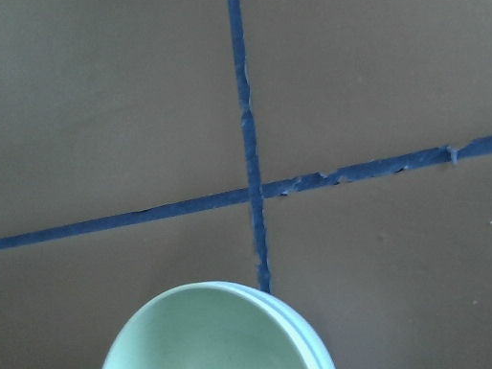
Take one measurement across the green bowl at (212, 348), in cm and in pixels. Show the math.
Actual span: about 12.2 cm
Edges: (111, 348), (324, 348)
Span in pixels = 324 - 111 = 213 px
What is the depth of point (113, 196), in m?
0.35
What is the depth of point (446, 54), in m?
0.27
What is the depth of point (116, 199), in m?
0.35
